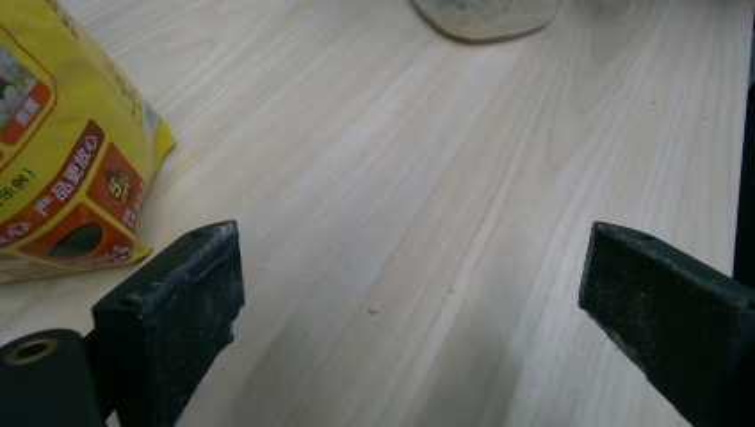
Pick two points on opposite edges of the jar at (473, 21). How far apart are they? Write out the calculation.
Actual size ≈ 6.6 cm
Endpoints: (430, 21), (547, 21)
Size in the image = 547 − 430 = 117 px
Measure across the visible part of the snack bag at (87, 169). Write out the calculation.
Actual size ≈ 6.2 cm
Endpoints: (87, 36), (87, 269)
Size in the image = 269 − 36 = 233 px
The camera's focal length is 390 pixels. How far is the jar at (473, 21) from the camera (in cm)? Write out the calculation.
Depth = focal length × actual size / size in the image = 390 × 6.6 / 117 = 22.0 cm
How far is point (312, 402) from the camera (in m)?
0.106
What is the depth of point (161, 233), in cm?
13.1
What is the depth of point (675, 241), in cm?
14.0
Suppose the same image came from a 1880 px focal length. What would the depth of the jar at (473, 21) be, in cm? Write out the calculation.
Depth = focal length × actual size / size in the image = 1880 × 6.6 / 117 = 106.1 cm
